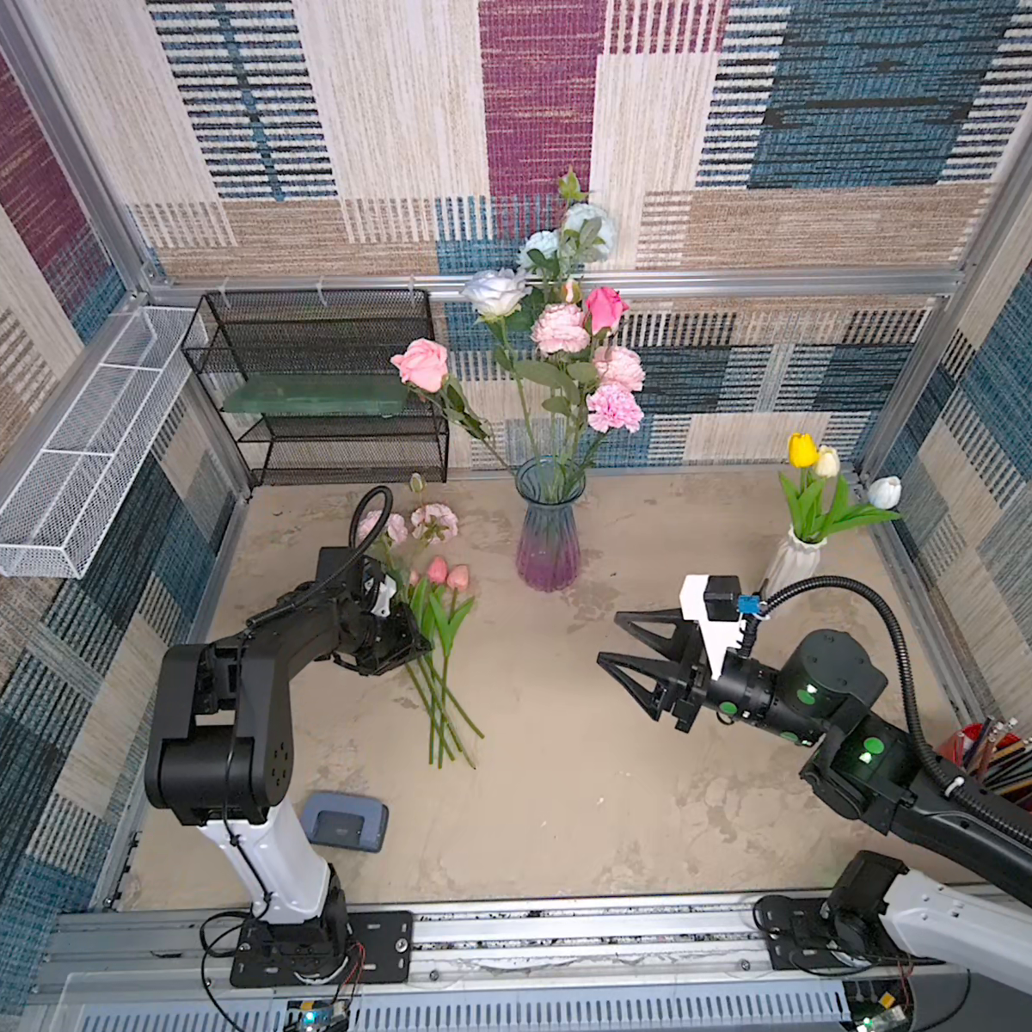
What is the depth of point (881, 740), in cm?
55.6
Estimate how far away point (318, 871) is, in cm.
65.2
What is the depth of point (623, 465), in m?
1.271
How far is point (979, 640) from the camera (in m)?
0.983
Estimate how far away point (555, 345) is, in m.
0.801
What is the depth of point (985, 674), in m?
0.974
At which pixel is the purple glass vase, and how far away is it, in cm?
(549, 487), 95.5 cm
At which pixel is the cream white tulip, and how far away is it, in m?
(827, 463), 0.831 m
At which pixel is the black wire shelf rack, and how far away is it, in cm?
(311, 380), 108.9 cm
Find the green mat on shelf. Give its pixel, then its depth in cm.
(273, 393), 99.5 cm
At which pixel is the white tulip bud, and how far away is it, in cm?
(886, 491), 78.3 cm
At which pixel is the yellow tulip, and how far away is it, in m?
(802, 452), 0.833 m
